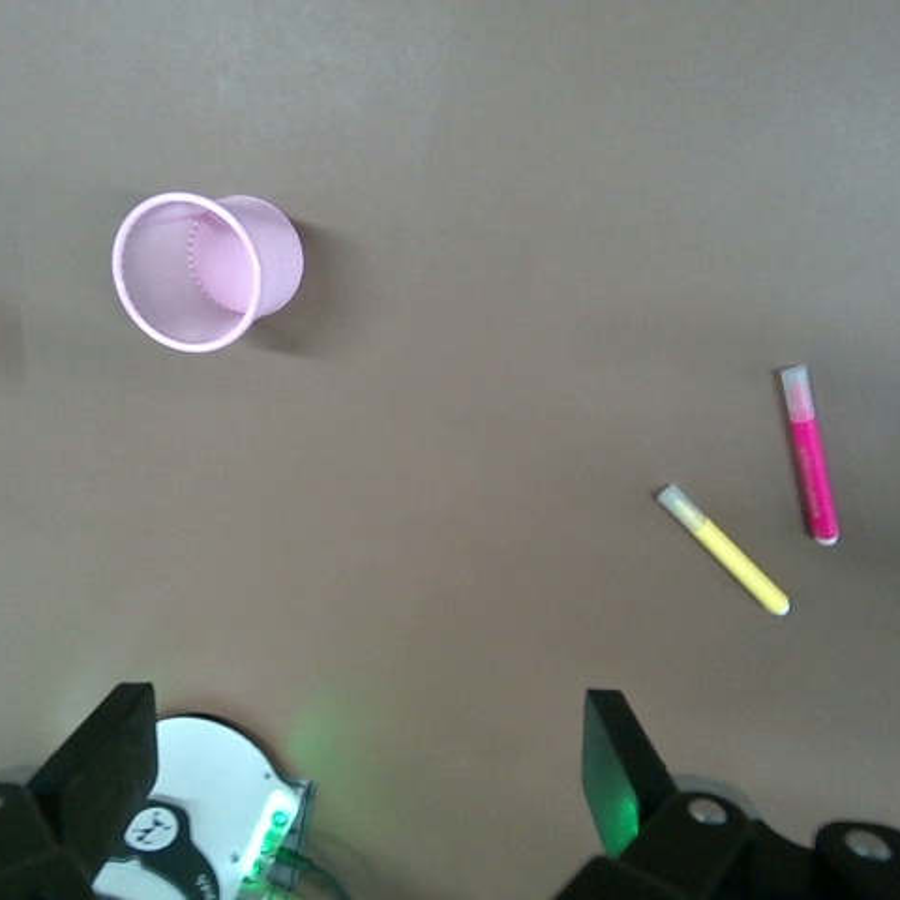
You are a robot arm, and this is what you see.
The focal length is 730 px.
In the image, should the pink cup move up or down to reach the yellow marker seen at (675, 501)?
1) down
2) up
1
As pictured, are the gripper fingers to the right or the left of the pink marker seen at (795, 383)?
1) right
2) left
2
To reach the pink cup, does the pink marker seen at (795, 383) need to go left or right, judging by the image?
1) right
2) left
2
